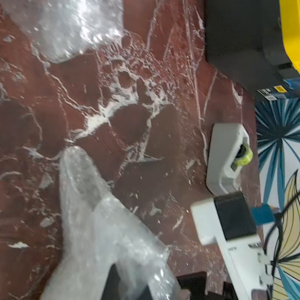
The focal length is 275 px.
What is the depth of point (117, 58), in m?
0.326
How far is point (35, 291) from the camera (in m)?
0.219
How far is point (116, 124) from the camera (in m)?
0.313
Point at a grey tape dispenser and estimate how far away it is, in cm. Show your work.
Position in the image: (226, 157)
Opposite edges: (207, 157), (249, 162)
Span in pixels = √((249 − 207)² + (162 − 157)²) = 42 px
Actual span ≈ 7.0 cm
Depth = focal length × actual span / span in pixels = 275 × 7.0 / 42 = 45.8 cm
